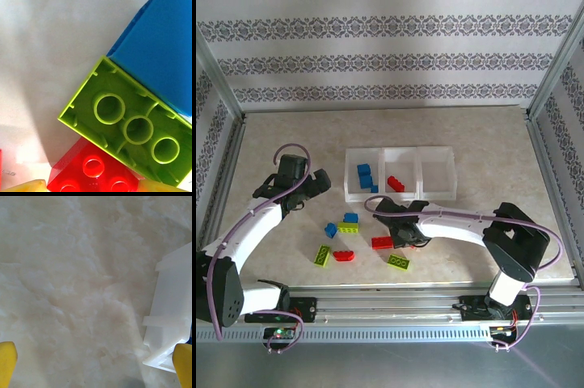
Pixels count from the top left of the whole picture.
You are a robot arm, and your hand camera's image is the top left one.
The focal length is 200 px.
The small red studded plastic brick @ (x=94, y=180) lies at roughly 9.0 centimeters from the camera.
The blue brick @ (x=177, y=52) is positioned to the gripper's right.
Depth aside, aligning with the small red studded plastic brick @ (x=94, y=180) needs a move of 0.1 centimeters right and 0.6 centimeters up.
The three-part move needed to put the fingertips on the lime green brick @ (x=134, y=128) is 1.9 centimeters right, 2.8 centimeters up and 0.9 centimeters forward.
